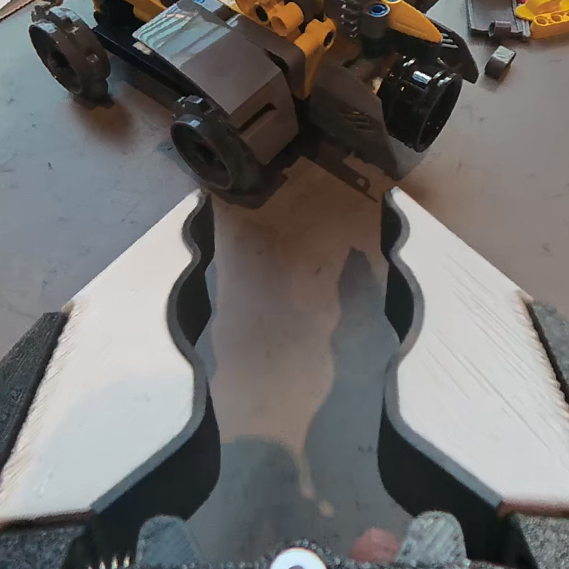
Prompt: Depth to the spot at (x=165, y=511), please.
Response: 7.2 cm

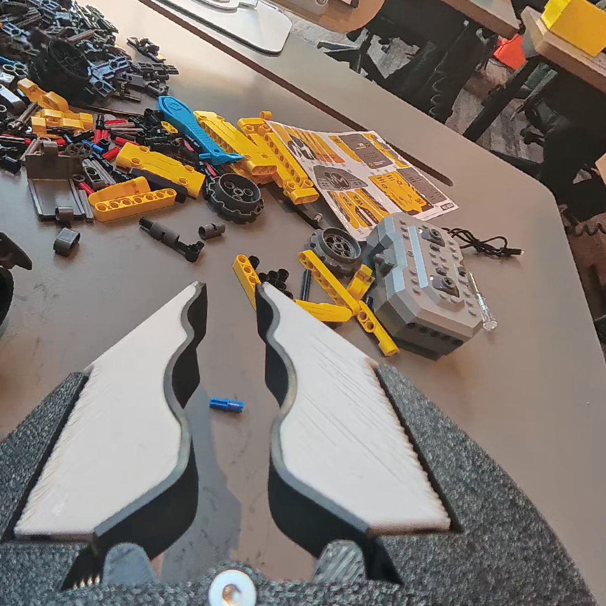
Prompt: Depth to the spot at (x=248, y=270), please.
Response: 24.9 cm

